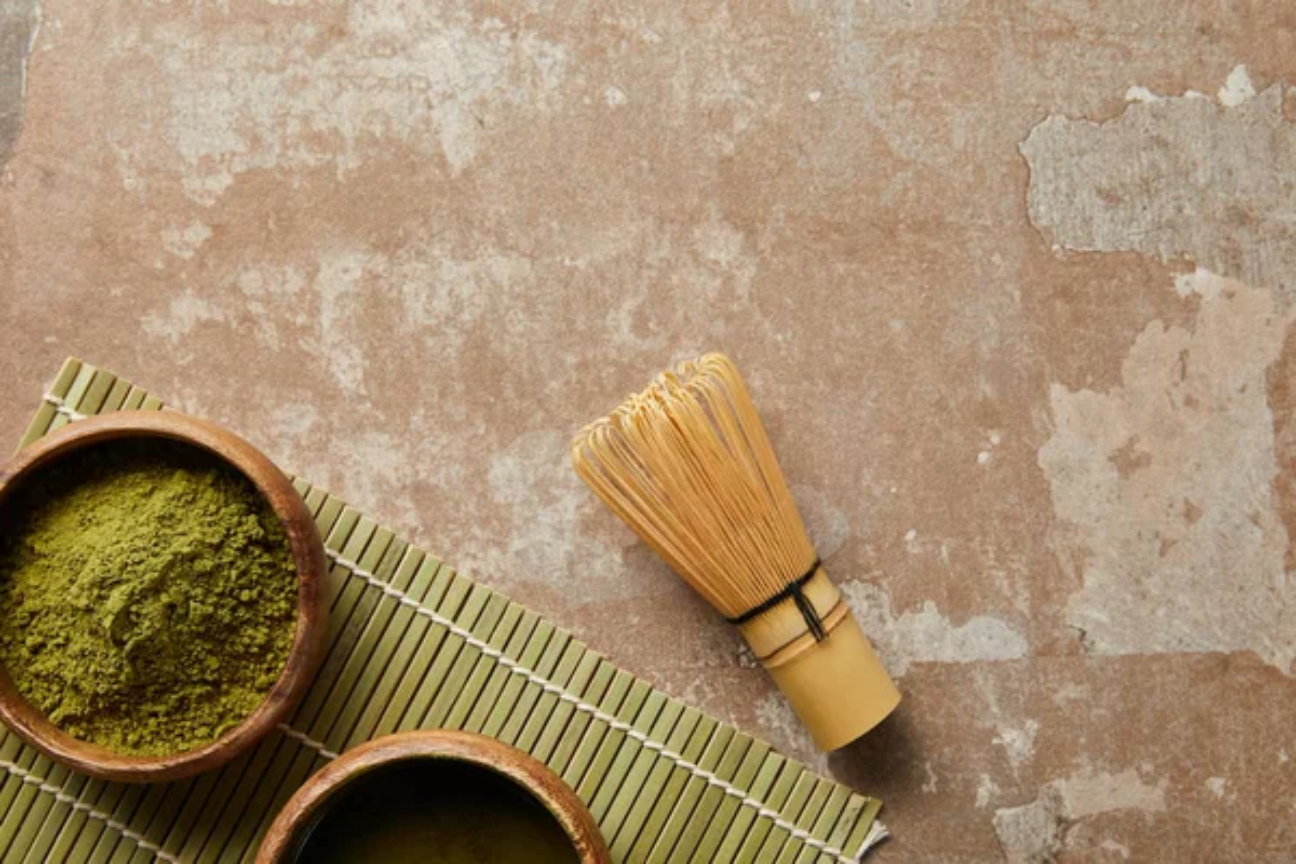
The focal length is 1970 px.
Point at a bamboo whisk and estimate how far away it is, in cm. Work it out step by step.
Position in the image: (737, 536)
Opposite edges: (638, 394), (867, 731)
Apparent span = √((867 − 638)² + (731 − 394)²) = 407 px
True span ≈ 10.8 cm
Depth = focal length × true span ÷ apparent span = 1970 × 10.8 ÷ 407 = 52.3 cm
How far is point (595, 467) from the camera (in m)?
0.535
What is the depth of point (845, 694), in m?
0.521
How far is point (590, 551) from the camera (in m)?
0.546
